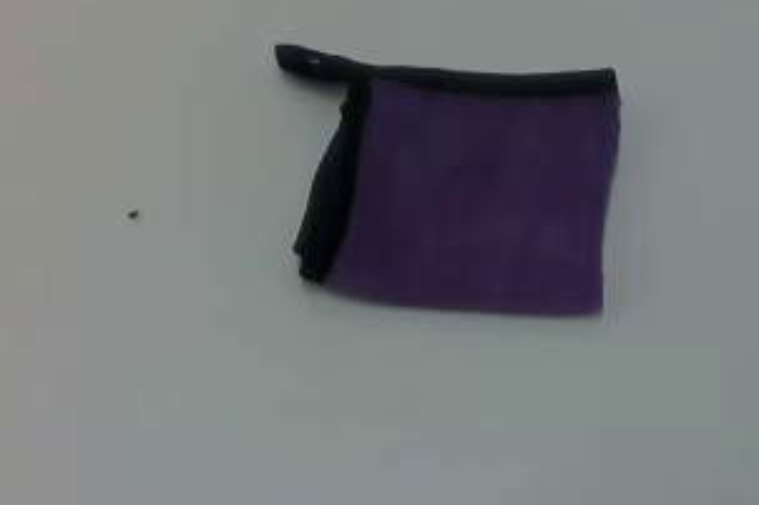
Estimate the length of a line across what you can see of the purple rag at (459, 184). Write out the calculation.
Actual size: about 11.2 cm
Endpoints: (316, 174), (609, 195)
Apparent size = sqrt((609 - 316)^2 + (195 - 174)^2) = 294 px
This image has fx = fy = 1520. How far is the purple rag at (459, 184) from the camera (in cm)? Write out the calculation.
Distance = focal length * actual size / apparent size = 1520 * 11.2 / 294 = 57.9 cm
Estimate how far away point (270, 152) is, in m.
0.60
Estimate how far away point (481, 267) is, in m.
0.57
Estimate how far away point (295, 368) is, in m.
0.55
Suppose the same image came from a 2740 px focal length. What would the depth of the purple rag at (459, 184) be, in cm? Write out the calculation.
Distance = focal length * actual size / apparent size = 2740 * 11.2 / 294 = 104.4 cm
